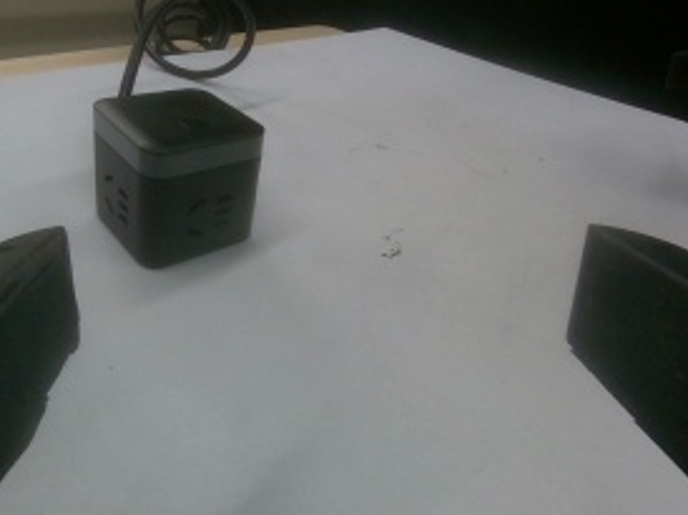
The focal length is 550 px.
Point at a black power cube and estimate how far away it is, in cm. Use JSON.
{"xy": [177, 144], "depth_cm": 21.3}
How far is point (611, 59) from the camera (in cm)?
65.1
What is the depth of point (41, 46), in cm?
159.2
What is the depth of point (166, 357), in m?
0.194
